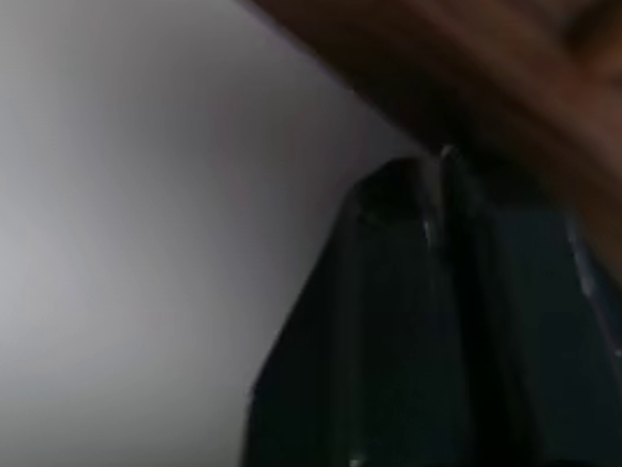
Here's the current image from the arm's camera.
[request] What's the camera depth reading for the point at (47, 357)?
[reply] 91 millimetres
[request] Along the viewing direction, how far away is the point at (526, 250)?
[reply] 70 millimetres
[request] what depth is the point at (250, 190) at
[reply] 97 millimetres
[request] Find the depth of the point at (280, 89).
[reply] 97 millimetres
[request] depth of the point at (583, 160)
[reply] 93 millimetres
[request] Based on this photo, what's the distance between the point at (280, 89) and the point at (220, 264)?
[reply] 19 millimetres
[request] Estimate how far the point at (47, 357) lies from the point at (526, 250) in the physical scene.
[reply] 48 millimetres
